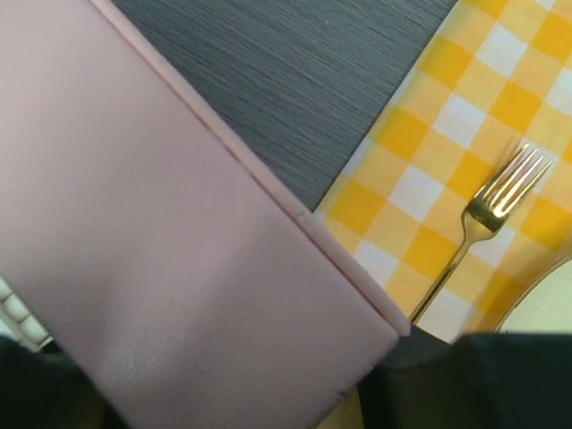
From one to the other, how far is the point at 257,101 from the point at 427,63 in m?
0.11

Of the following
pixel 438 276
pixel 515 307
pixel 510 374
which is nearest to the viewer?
pixel 510 374

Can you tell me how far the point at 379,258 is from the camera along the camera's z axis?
11.59 inches

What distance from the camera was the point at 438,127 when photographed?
302 millimetres

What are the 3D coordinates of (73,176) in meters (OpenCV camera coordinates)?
(-0.021, -0.004, 0.048)

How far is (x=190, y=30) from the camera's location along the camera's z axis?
307 mm

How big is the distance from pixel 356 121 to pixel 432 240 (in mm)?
84

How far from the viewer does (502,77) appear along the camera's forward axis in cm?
30.6

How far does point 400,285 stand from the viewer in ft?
0.96

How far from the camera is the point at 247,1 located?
31.0 centimetres

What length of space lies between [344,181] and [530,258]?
0.12 metres

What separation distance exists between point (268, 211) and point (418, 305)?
262mm

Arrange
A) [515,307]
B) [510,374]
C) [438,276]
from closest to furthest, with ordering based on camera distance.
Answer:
[510,374] < [515,307] < [438,276]

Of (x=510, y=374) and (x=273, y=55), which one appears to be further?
(x=273, y=55)

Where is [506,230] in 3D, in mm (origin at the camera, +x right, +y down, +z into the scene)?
(130, 9, 300)

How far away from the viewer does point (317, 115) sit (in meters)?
0.30

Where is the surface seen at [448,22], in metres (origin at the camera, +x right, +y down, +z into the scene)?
(0.101, -0.119, 0.308)

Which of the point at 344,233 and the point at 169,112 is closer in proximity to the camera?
the point at 169,112

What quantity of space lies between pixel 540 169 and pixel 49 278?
31.1 cm

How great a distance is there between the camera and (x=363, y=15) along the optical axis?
31.2 cm

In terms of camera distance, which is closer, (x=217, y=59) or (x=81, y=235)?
(x=81, y=235)

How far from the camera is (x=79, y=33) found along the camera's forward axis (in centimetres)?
5.1

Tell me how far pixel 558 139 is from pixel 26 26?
1.050ft
